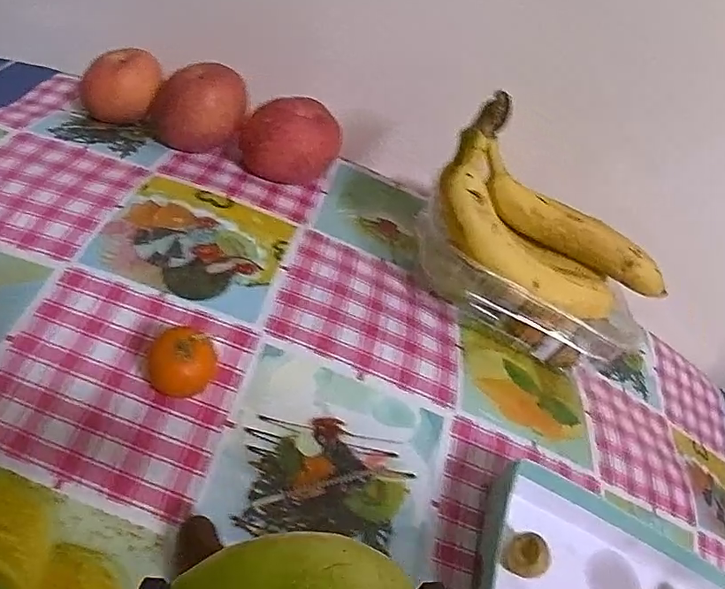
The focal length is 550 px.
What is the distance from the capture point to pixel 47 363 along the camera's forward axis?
0.781ft

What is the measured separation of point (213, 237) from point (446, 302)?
0.548ft

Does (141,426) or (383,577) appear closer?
(383,577)

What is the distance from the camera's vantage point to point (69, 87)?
44.4cm

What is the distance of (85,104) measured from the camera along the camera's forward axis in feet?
1.310

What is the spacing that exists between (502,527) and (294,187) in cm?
30.5

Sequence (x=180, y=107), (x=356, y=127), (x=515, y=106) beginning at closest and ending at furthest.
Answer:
(x=180, y=107), (x=515, y=106), (x=356, y=127)

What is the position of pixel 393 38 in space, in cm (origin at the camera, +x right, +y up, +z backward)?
(3.2, 22.6, -43.7)

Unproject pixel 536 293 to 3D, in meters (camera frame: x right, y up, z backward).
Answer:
(0.118, 0.006, -0.359)

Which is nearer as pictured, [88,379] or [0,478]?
[0,478]

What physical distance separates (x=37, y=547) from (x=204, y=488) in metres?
0.082

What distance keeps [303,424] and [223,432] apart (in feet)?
0.143

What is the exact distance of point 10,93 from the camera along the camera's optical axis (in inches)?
16.14

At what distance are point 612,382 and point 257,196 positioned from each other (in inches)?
13.09

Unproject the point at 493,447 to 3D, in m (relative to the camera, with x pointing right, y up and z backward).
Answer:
(0.081, -0.089, -0.312)

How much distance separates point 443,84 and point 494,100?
4.15 inches

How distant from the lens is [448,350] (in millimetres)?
356

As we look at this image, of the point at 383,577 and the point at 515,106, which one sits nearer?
the point at 383,577

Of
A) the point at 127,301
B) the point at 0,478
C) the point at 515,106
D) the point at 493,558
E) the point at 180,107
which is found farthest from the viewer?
the point at 515,106

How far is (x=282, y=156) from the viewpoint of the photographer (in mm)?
404

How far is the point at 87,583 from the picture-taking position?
174 mm

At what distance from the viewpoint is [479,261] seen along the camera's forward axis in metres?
0.355

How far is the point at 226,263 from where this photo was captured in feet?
1.088
